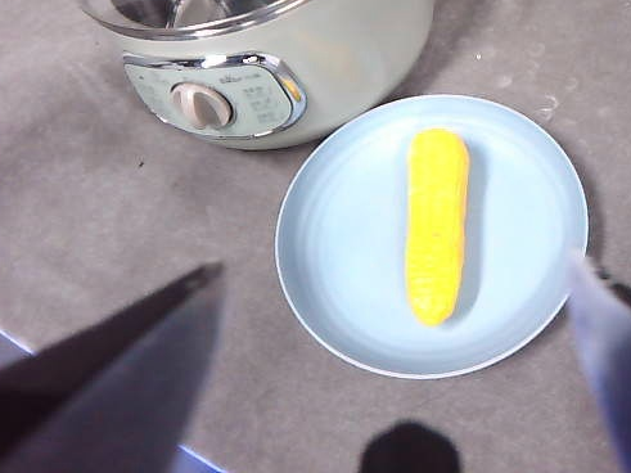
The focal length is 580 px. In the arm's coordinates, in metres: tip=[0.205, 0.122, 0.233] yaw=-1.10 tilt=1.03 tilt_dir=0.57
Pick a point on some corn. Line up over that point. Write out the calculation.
Corn: pixel (437, 154)
Where the gripper would land: (466, 462)
Error right in the picture ≈ -0.004 m
Error up in the picture ≈ 0.170 m
Picture right, in the arm's axes = (cos(yaw), sin(yaw)) = (cos(-1.10), sin(-1.10)) = (0.454, -0.891)
Picture up, in the arm's axes = (-sin(yaw), cos(yaw)) = (0.891, 0.454)
Move = error right × picture right + error up × picture up = -0.004 × (0.454, -0.891) + 0.170 × (0.891, 0.454) = (0.150, 0.081) m
Target = tip + move = (0.205, 0.122) + (0.150, 0.081) = (0.355, 0.203) m
Distance to move = √(0.150² + 0.081²) = 0.170 m
Lined up before moving (within 0.02 m)? 0.170 ≥ 0.02, so no
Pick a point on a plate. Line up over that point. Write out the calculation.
Plate: pixel (343, 215)
Where the gripper would land: (466, 462)
Error right in the picture ≈ -0.074 m
Error up in the picture ≈ 0.153 m
Picture right, in the arm's axes = (cos(yaw), sin(yaw)) = (cos(-1.10), sin(-1.10)) = (0.454, -0.891)
Picture up, in the arm's axes = (-sin(yaw), cos(yaw)) = (0.891, 0.454)
Move = error right × picture right + error up × picture up = -0.074 × (0.454, -0.891) + 0.153 × (0.891, 0.454) = (0.103, 0.135) m
Target = tip + move = (0.205, 0.122) + (0.103, 0.135) = (0.308, 0.257) m
Distance to move = √(0.103² + 0.135²) = 0.170 m
Lined up before moving (within 0.02 m)? 0.170 ≥ 0.02, so no
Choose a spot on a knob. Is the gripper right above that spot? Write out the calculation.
Knob: pixel (201, 103)
Where the gripper would land: (466, 462)
Error right in the picture ≈ -0.151 m
Error up in the picture ≈ 0.193 m
Picture right, in the arm's axes = (cos(yaw), sin(yaw)) = (cos(-1.10), sin(-1.10)) = (0.454, -0.891)
Picture up, in the arm's axes = (-sin(yaw), cos(yaw)) = (0.891, 0.454)
Move = error right × picture right + error up × picture up = -0.151 × (0.454, -0.891) + 0.193 × (0.891, 0.454) = (0.103, 0.222) m
Target = tip + move = (0.205, 0.122) + (0.103, 0.222) = (0.308, 0.344) m
Distance to move = √(0.103² + 0.222²) = 0.245 m
Lined up (within 0.02 m)? 0.245 ≥ 0.02, so no
